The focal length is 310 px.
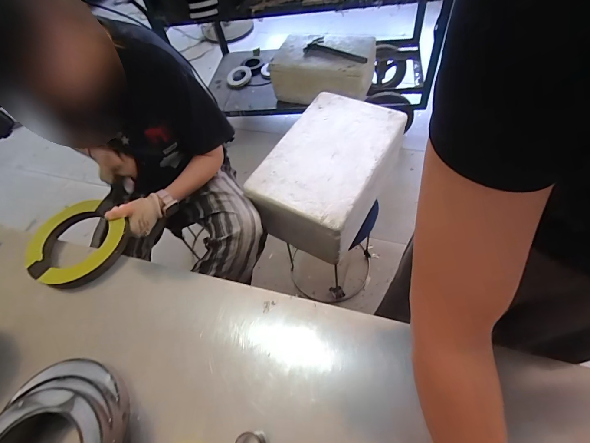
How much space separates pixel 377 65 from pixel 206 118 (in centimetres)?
142.7

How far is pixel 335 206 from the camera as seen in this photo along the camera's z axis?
75.6cm

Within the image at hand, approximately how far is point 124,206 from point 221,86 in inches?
58.73

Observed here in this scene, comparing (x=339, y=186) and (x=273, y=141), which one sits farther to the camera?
(x=273, y=141)

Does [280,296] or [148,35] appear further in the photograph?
[148,35]

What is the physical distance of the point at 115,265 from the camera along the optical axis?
67.3 cm

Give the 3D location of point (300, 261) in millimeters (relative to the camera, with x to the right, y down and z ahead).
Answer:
(25, 182, 1430)

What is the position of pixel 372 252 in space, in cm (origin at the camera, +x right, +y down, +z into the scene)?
(35.4, 14.1, 141.5)

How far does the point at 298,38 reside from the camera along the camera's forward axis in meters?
1.702

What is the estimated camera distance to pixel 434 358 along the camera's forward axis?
264 millimetres

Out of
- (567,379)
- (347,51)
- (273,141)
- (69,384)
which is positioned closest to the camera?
(69,384)

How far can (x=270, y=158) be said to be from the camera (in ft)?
2.866

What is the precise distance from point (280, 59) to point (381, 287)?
1222mm

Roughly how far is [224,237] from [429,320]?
56.5 centimetres

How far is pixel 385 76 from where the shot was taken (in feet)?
6.615

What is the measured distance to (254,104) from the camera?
1.774 metres

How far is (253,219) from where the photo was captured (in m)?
0.782

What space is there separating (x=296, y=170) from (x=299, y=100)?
100.0 centimetres

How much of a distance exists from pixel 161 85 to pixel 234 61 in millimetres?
1526

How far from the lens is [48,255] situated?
684 mm

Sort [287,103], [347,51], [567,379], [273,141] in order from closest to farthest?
[567,379] < [347,51] < [287,103] < [273,141]

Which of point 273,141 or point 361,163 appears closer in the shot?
point 361,163

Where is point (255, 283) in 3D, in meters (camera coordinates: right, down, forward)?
(-0.176, 0.275, 1.384)
